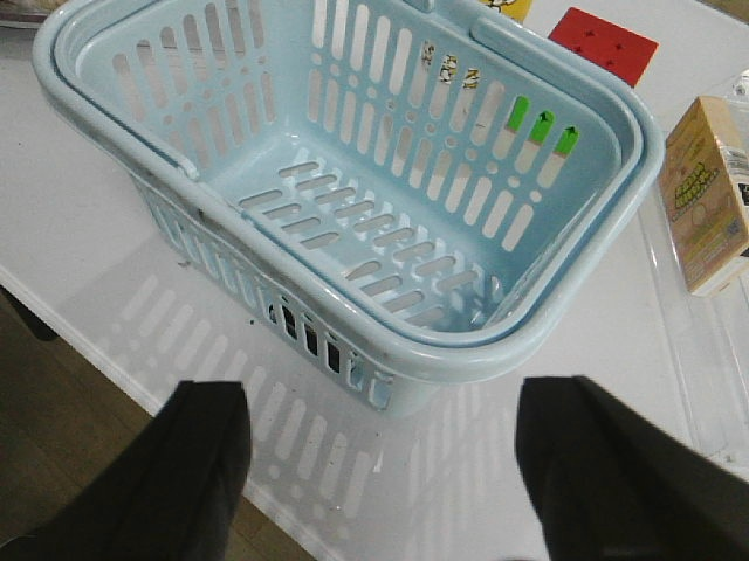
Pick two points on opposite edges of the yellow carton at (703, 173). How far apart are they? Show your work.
Real span: about 17.2 cm
Edge pixels: (703, 96), (703, 293)
Span in the image = 293 - 96 = 197 px
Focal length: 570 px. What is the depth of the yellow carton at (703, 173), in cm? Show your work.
Distance from the camera = focal length * real span / span in the image = 570 * 17.2 / 197 = 49.8 cm
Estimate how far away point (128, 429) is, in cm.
114.3
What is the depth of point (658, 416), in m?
0.435
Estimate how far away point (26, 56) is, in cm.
56.4
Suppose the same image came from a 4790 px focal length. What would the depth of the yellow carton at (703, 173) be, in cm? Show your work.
Distance from the camera = focal length * real span / span in the image = 4790 * 17.2 / 197 = 418.2 cm
